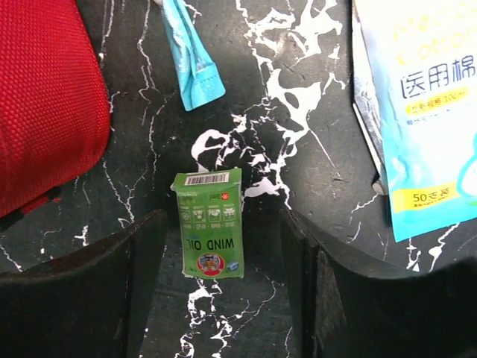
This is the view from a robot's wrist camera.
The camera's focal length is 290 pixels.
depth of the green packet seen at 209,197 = 14.4 centimetres
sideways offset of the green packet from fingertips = Left 0.6 centimetres
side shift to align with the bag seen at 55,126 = Left 5.9 centimetres
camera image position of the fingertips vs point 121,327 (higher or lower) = Higher
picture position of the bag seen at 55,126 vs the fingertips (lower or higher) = Higher
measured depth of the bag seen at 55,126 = 10.6 centimetres
